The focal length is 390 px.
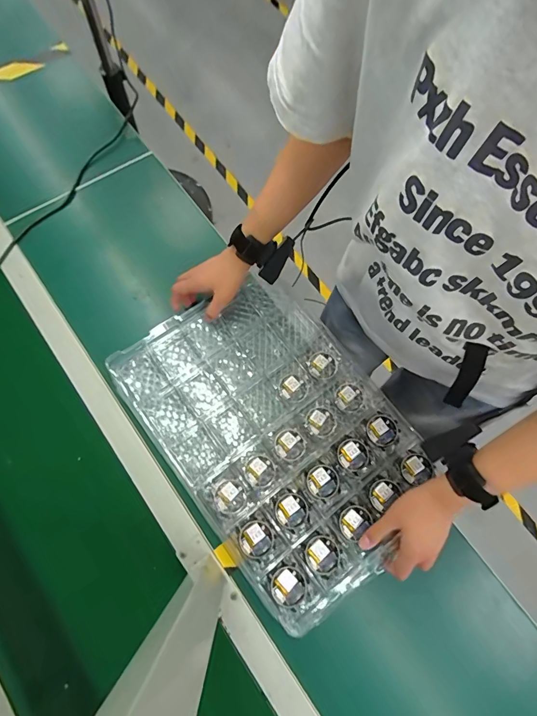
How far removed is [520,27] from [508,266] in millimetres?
142

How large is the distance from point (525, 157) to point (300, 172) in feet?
0.962

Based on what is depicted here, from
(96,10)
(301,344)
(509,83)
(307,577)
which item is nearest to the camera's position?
(509,83)

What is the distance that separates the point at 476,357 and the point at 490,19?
0.333 metres

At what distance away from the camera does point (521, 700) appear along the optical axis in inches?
29.10

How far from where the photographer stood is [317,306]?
1.252 meters

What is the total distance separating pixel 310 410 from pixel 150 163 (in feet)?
1.954

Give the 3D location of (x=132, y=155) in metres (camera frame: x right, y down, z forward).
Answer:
(-0.276, -0.411, 0.785)

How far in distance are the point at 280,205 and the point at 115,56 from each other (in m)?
0.839

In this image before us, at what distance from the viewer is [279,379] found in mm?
601

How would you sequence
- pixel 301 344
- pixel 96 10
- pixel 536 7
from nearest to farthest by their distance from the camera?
pixel 536 7 < pixel 301 344 < pixel 96 10

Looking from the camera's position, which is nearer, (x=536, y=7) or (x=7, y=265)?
(x=536, y=7)

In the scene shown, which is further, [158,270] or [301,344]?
[158,270]

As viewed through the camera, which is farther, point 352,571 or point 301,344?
point 301,344

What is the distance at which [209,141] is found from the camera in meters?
1.886

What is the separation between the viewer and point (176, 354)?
0.605 metres

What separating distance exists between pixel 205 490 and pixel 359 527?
0.215 m

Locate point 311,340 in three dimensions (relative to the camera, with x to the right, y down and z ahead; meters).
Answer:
(0.068, -0.027, 0.611)

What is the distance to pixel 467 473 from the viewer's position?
0.447 metres

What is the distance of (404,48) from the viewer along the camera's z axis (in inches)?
9.86

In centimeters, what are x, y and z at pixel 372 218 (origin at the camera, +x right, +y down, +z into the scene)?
(9.6, -12.9, 35.5)

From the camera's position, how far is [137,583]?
1.729ft

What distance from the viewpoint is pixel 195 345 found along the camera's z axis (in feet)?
1.979
